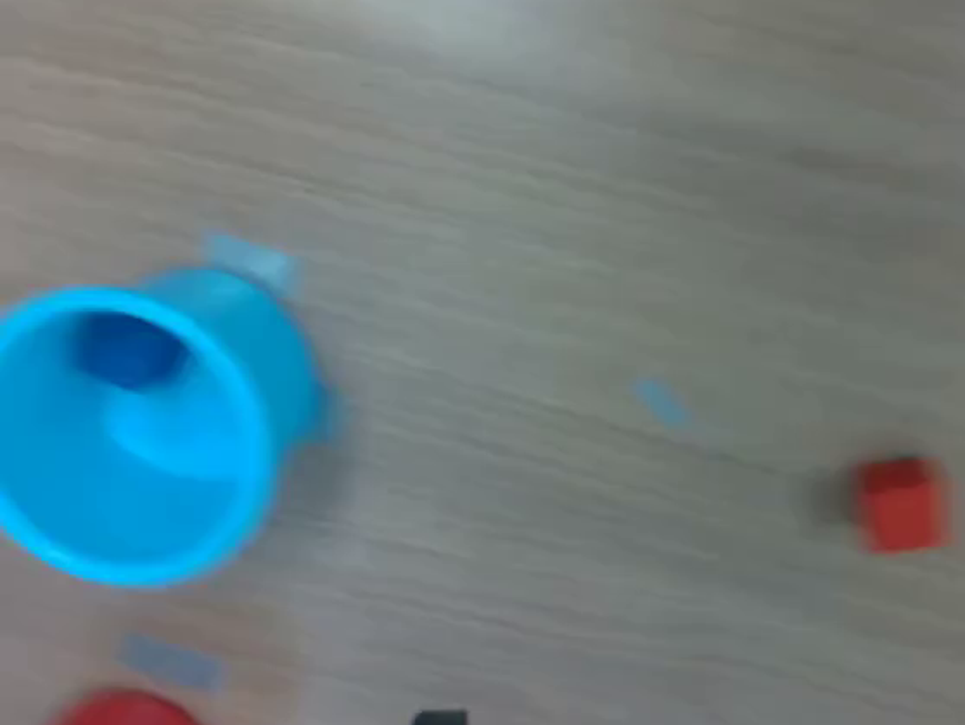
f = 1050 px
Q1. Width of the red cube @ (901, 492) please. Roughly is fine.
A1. 3 centimetres

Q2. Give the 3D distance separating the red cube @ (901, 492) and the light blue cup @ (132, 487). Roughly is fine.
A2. 27 centimetres

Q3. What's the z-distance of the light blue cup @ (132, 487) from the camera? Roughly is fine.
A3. 39 centimetres

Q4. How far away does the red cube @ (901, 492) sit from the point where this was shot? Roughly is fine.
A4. 37 centimetres

